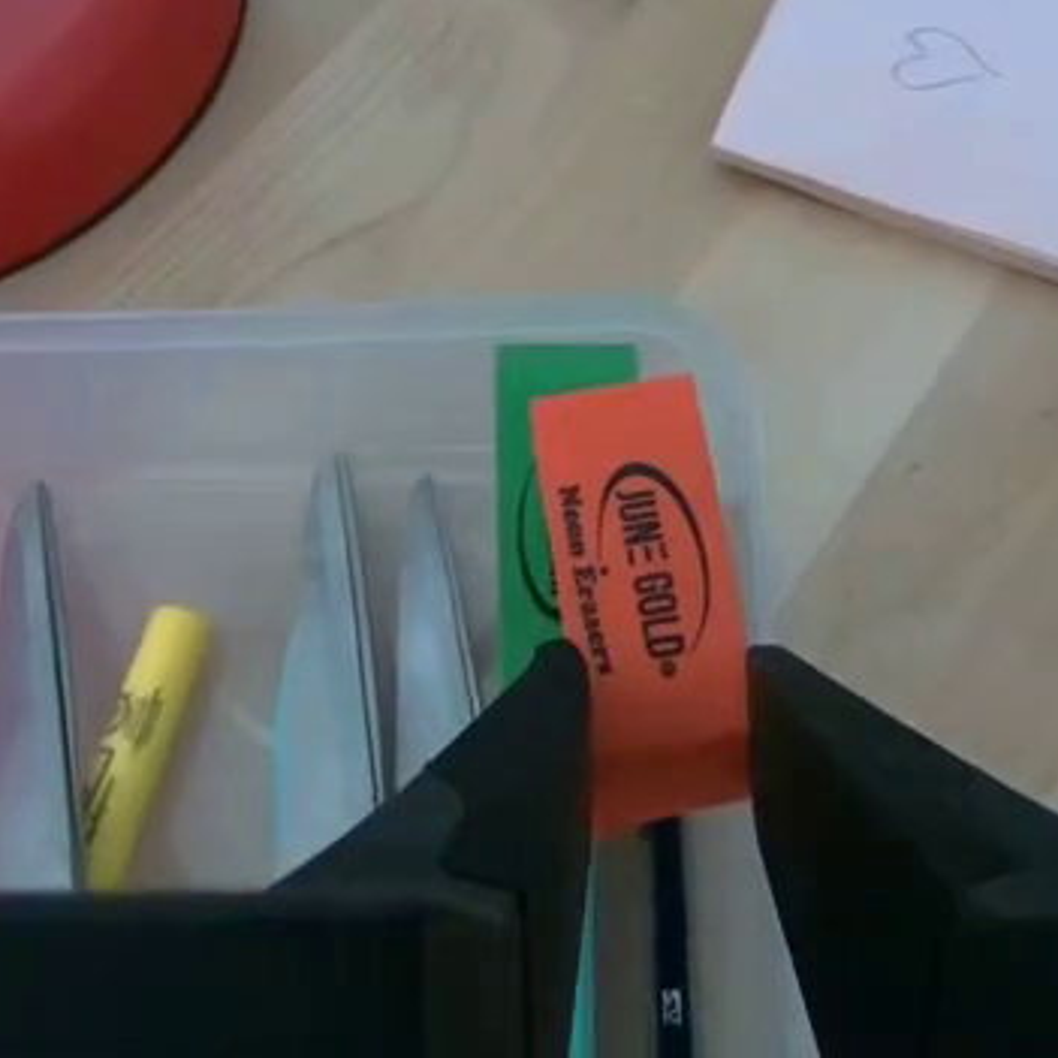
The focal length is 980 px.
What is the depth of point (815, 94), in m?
0.174
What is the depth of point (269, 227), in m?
0.185
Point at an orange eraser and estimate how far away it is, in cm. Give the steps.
Pixel: (646, 571)
Edge pixels: (615, 386), (684, 808)
Apparent span = √((684 − 615)² + (808 − 386)²) = 428 px
Actual span ≈ 4.7 cm
Depth = focal length × actual span ÷ apparent span = 980 × 4.7 ÷ 428 = 10.8 cm
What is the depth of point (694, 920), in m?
0.133
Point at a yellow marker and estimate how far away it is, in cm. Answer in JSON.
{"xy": [137, 743], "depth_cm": 13.8}
